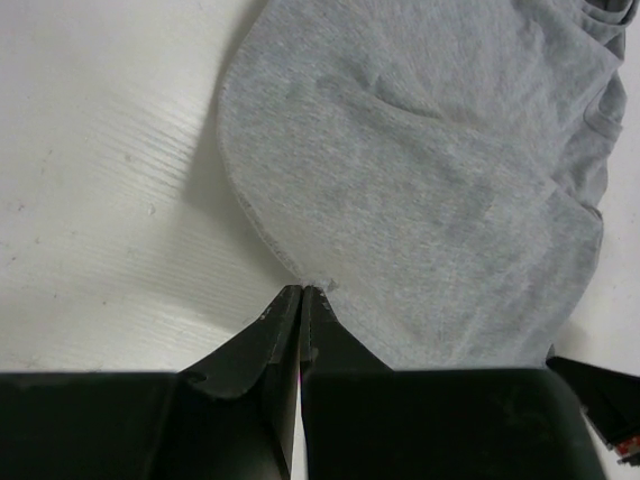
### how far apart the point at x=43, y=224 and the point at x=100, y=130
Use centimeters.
5

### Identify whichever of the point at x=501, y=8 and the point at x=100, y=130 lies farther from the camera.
point at x=501, y=8

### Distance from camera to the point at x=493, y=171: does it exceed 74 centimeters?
no

